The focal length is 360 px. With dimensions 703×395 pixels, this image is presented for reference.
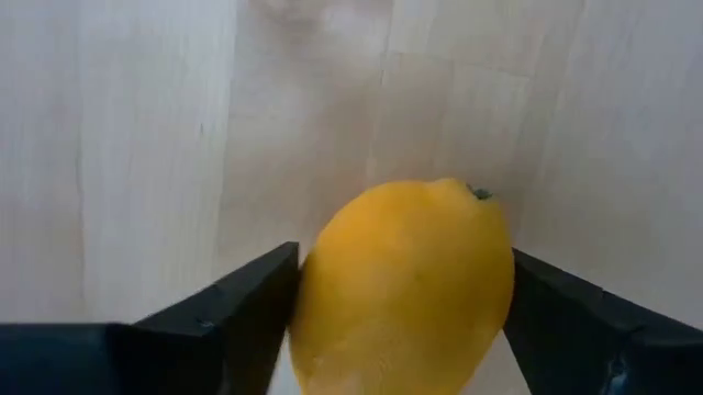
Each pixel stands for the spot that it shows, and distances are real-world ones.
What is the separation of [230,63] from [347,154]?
0.153 ft

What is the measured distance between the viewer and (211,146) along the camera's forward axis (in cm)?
11.8

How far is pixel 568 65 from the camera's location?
111mm

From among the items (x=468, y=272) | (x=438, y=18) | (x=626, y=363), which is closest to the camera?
(x=626, y=363)

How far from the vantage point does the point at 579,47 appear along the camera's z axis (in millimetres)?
109

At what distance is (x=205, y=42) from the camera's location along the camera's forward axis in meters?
0.109

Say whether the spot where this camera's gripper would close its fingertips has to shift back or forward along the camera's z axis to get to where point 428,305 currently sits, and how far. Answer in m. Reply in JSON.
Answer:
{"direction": "back", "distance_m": 0.031}

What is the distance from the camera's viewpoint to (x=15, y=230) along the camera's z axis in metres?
0.126

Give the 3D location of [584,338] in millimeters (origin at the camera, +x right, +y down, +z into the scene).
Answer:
(43, 26, 66)

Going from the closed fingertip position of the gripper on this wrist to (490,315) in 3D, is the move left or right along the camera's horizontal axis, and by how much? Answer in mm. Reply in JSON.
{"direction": "right", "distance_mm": 22}

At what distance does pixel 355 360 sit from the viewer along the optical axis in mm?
80

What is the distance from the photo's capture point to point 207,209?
0.124m

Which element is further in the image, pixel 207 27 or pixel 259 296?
pixel 207 27

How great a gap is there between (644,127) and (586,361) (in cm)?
9.0

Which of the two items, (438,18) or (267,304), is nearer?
(267,304)

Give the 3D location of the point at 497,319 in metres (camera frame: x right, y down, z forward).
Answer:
(0.035, 0.029, 0.086)

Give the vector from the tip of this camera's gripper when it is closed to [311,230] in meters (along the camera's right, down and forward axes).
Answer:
(-0.025, -0.008, 0.016)

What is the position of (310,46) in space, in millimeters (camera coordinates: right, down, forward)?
(-14, -48, 109)

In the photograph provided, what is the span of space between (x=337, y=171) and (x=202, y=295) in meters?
0.062

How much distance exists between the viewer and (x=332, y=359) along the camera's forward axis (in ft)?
0.270

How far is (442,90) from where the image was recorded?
0.371ft

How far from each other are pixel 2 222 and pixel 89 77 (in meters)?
0.063

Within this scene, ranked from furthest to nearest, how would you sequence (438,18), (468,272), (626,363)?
1. (438,18)
2. (468,272)
3. (626,363)

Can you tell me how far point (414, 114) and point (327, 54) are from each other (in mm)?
33

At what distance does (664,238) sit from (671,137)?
3.6cm

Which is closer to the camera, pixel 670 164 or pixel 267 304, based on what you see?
pixel 267 304

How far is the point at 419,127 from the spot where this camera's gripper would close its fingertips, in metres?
0.045
